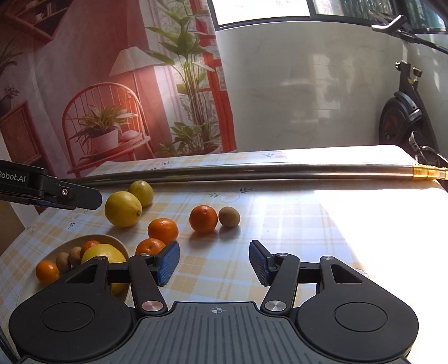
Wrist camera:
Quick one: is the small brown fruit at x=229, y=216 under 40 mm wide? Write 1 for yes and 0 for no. 1
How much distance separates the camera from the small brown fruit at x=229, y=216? 10.1 in
